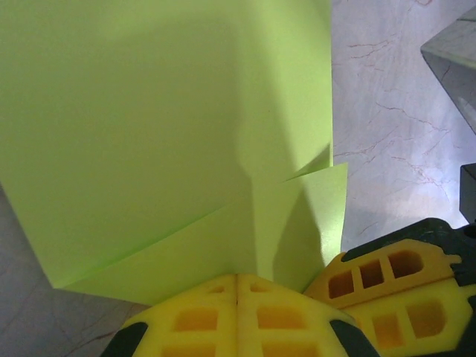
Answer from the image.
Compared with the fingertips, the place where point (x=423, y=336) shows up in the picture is lower.
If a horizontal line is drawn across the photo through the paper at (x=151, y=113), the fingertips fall below it.
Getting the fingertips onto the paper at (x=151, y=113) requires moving 0.8 inches left, 2.2 inches up and 0.0 inches forward.
